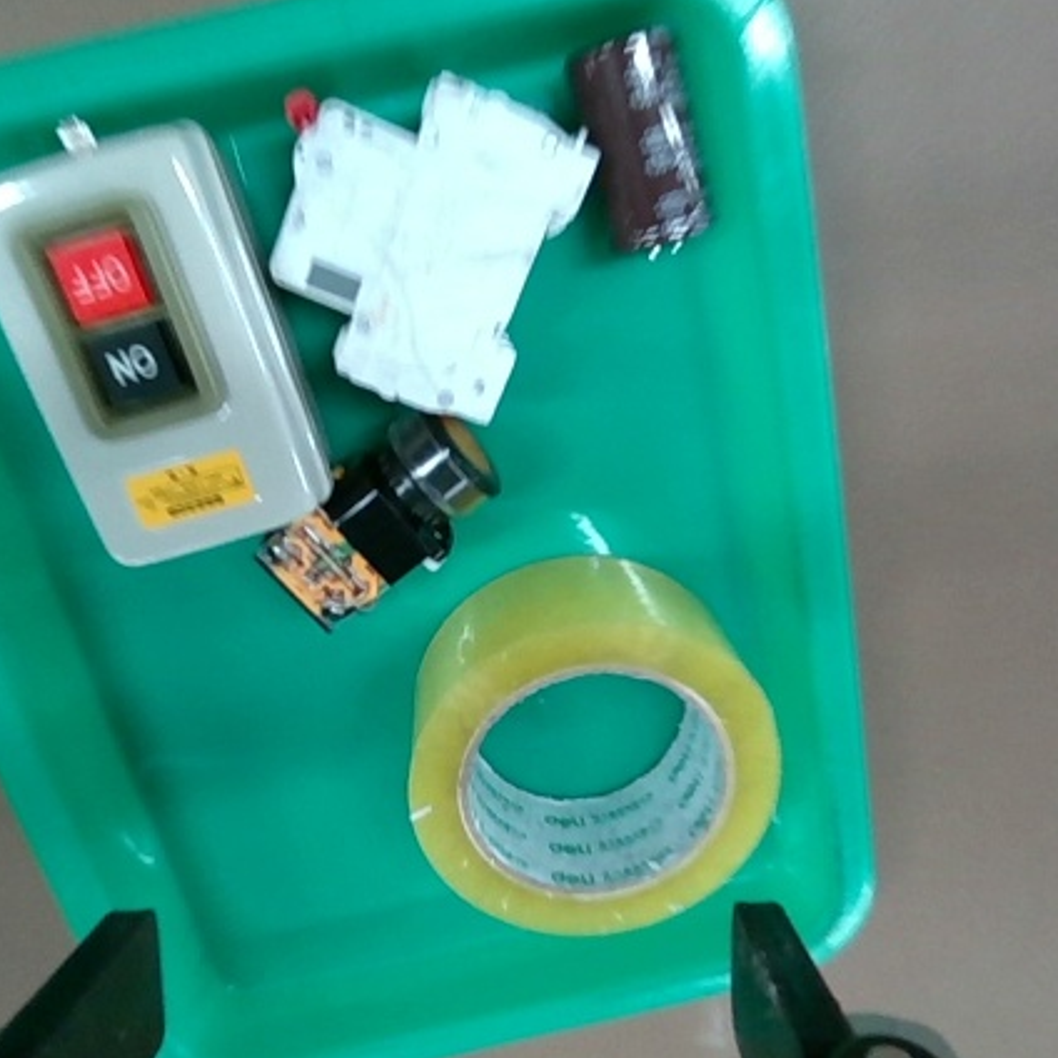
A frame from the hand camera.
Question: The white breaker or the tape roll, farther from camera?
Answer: tape roll

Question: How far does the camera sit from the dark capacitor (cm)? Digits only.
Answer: 24.3

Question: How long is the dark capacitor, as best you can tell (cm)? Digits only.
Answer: 5.1

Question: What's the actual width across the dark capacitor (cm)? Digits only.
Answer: 2.3

